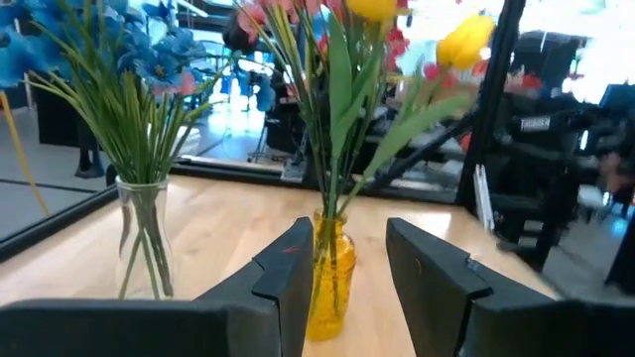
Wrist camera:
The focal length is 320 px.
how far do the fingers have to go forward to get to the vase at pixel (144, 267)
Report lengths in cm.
17.4 centimetres
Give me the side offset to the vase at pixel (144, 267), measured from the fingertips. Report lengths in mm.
left: 187 millimetres
